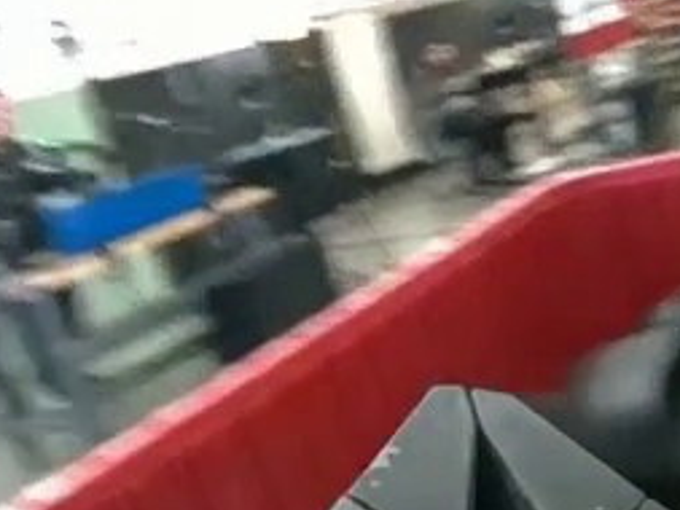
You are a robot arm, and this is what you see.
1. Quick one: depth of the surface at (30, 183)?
3.93 m
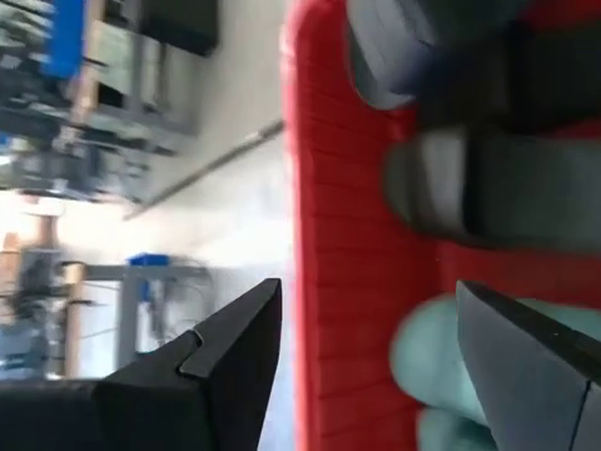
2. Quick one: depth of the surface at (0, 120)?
3.56 m
